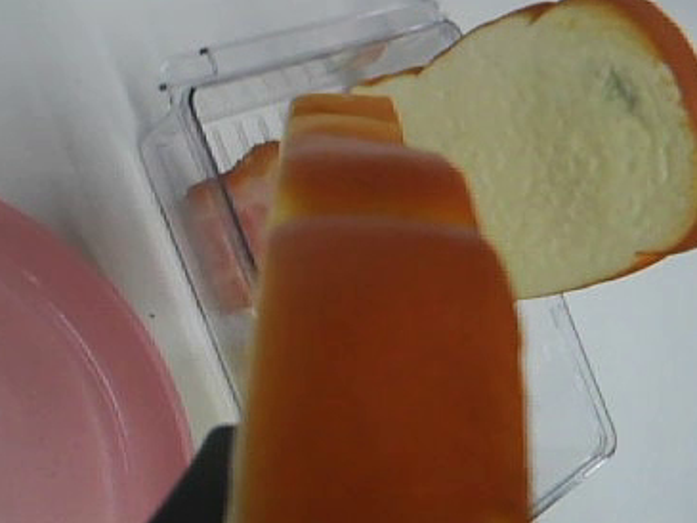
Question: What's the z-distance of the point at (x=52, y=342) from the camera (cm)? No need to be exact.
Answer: 29

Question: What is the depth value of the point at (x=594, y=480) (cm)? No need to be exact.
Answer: 45

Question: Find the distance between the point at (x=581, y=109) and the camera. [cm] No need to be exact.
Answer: 32

